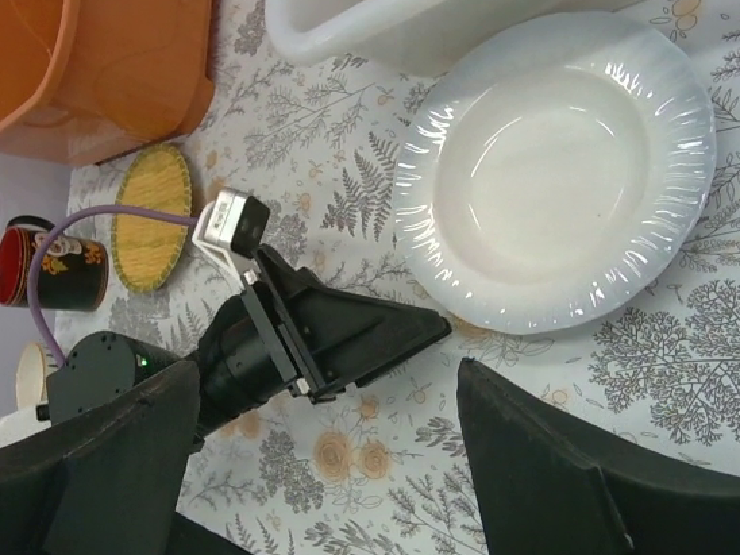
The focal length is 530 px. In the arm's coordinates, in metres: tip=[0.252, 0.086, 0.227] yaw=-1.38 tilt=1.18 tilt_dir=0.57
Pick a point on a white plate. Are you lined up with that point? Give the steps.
White plate: pixel (558, 157)
Where the gripper would land if lowered straight down: (580, 377)
Gap right in the picture ≈ 0.001 m
Gap up in the picture ≈ 0.131 m
Picture right, in the arm's axes = (cos(yaw), sin(yaw)) = (cos(-1.38), sin(-1.38)) = (0.190, -0.982)
Picture up, in the arm's axes = (-sin(yaw), cos(yaw)) = (0.982, 0.190)
Move = gap right × picture right + gap up × picture up = 0.001 × (0.190, -0.982) + 0.131 × (0.982, 0.190) = (0.129, 0.024) m
New position = tip + move = (0.252, 0.086) + (0.129, 0.024) = (0.381, 0.110) m
Distance to move = √(0.129² + 0.024²) = 0.131 m
Lined up (within 0.02 m)? 0.131 ≥ 0.02, so no
